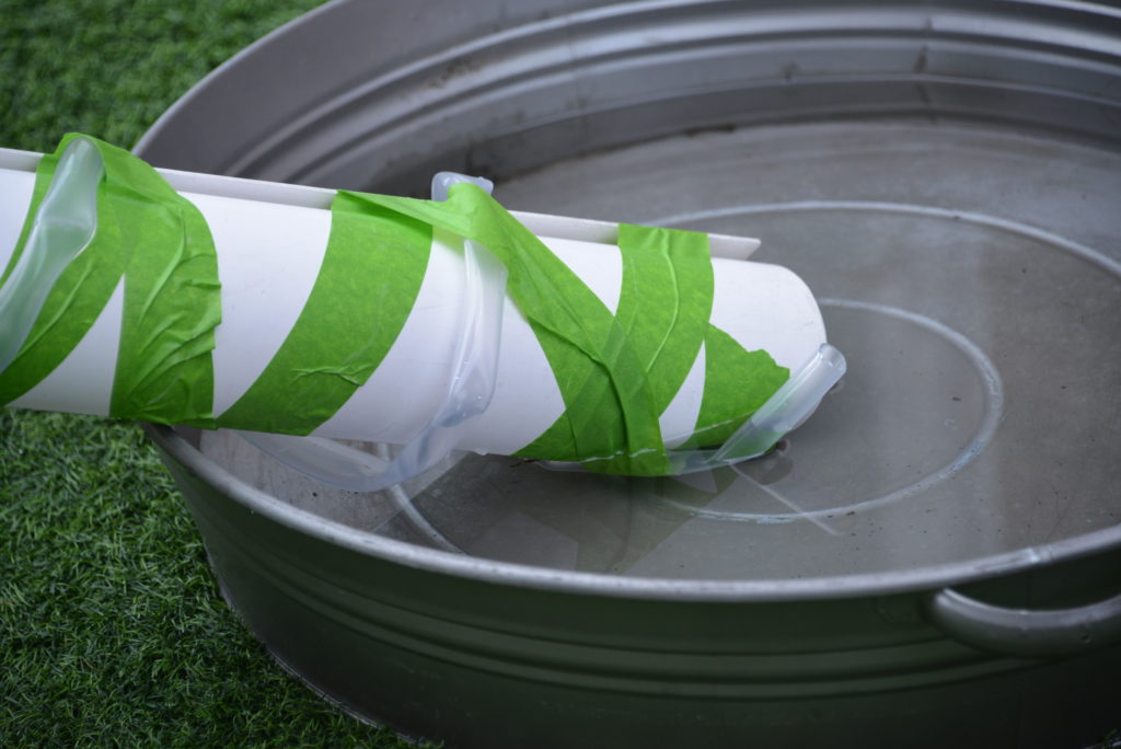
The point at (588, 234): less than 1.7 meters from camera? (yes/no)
yes
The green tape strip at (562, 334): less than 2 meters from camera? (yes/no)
yes
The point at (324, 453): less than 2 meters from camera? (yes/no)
yes
